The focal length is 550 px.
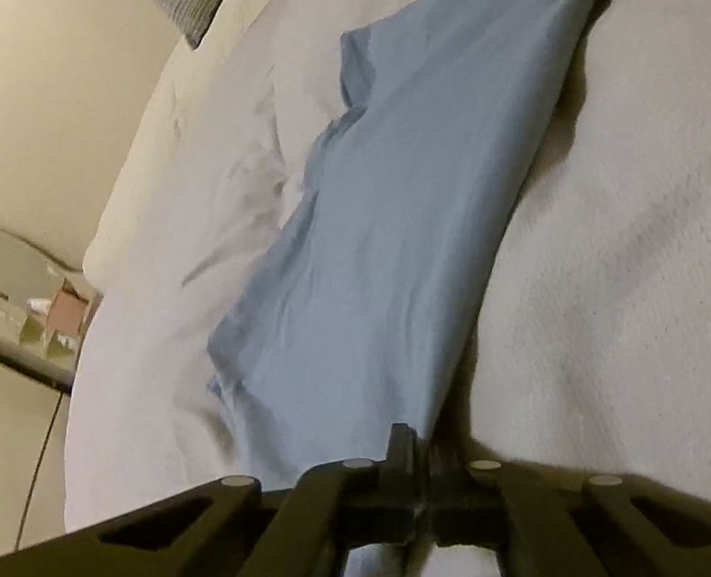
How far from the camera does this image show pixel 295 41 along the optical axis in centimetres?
45.8

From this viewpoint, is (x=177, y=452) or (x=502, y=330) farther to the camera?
(x=177, y=452)

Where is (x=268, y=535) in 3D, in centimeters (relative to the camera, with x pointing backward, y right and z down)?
(-7.5, -1.4, 3.6)

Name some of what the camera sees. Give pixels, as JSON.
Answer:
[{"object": "light blue garment", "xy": [418, 190]}]

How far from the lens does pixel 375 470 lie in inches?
4.18

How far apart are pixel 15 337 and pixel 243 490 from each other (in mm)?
2058

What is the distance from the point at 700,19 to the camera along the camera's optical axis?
10.1 cm

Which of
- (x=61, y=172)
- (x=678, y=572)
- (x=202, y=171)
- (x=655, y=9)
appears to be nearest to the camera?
(x=678, y=572)

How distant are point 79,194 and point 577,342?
4.953 ft

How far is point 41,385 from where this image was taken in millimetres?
1838

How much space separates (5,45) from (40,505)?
145.8cm

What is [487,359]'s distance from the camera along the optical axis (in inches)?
5.04

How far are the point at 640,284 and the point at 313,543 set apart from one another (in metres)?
0.076

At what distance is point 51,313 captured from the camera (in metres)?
1.600

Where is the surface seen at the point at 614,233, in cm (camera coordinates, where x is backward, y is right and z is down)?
(-10.6, 5.4, -1.2)

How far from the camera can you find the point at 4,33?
3.263 ft

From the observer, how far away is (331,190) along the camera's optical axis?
0.288 m

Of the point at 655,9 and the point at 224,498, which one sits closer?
the point at 224,498
